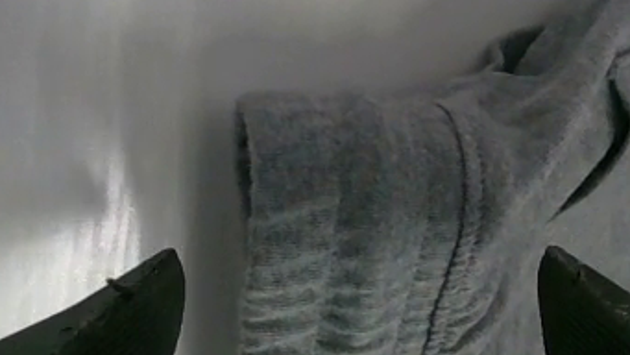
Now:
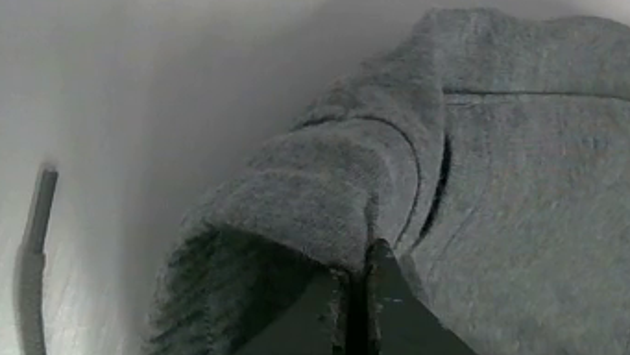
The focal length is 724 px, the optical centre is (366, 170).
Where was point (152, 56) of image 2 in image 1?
out of view
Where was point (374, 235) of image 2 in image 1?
moved
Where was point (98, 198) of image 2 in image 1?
out of view
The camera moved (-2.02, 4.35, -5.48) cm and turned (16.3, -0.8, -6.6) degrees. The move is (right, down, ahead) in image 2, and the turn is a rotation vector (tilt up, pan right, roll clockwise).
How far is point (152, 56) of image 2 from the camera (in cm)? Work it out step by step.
Same point in image 1: out of view, so can't triangulate
Depth by eye ~ 18.7 cm
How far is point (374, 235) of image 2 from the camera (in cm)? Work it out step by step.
Same point in image 1: it moved, so can't triangulate
Depth by eye ~ 14.9 cm
